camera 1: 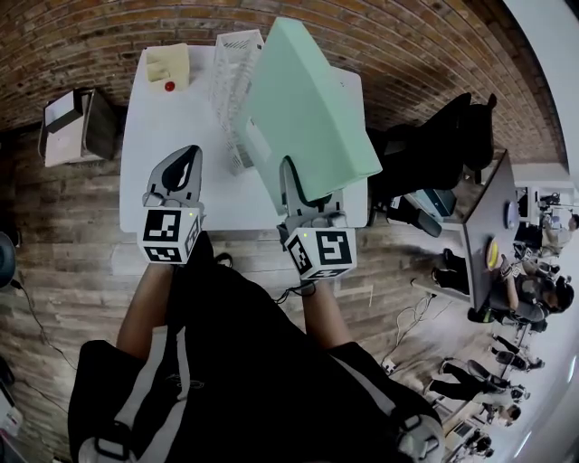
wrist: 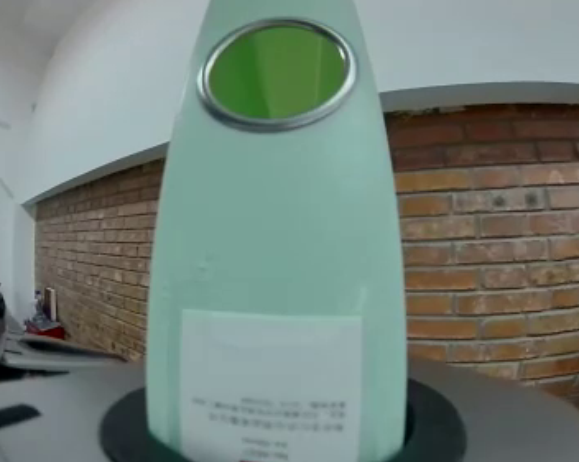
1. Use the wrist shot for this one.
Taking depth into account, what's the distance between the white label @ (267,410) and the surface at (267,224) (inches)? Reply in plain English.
Straight-line distance, the white label @ (267,410) to the surface at (267,224): 1.7 inches.
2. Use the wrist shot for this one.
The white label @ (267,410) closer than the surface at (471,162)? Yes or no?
yes
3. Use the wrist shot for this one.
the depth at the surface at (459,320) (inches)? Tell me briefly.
The depth of the surface at (459,320) is 19.5 inches.
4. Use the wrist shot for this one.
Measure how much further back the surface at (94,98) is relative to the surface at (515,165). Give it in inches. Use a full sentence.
The distance from the camera to the surface at (94,98) minus the distance to the surface at (515,165) comes out to 17.0 inches.
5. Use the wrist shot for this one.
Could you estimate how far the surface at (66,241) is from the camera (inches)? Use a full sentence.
The distance from the camera to the surface at (66,241) is 48.9 inches.
